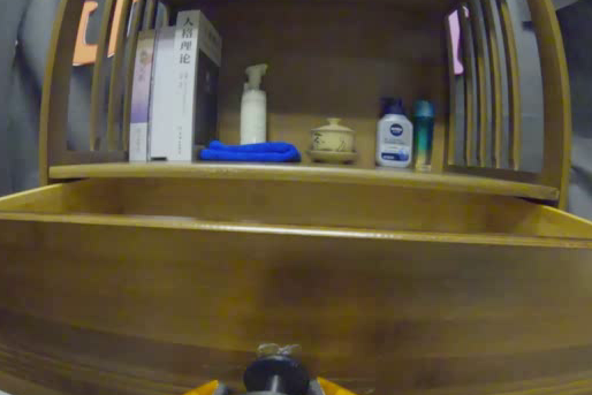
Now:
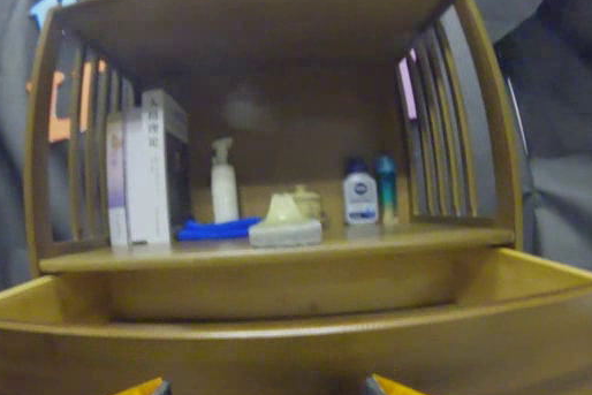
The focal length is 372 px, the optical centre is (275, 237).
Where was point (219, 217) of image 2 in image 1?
[245, 140]
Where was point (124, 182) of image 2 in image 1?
[150, 97]
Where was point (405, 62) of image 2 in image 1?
[456, 15]
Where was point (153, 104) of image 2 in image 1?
[188, 23]
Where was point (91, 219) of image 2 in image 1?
[110, 133]
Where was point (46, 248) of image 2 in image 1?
[58, 156]
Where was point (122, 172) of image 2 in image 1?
[148, 87]
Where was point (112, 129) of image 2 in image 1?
[142, 45]
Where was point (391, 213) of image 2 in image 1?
[424, 160]
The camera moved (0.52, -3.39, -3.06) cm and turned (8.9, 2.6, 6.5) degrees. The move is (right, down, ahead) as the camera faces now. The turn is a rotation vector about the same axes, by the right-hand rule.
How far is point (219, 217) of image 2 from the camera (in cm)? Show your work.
Match in image 1: (245, 140)
Lens distortion: too large to triangulate
Estimated depth ~ 66.1 cm
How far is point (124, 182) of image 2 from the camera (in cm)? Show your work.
Match in image 1: (150, 97)
Lens distortion: too large to triangulate
Estimated depth ~ 55.1 cm
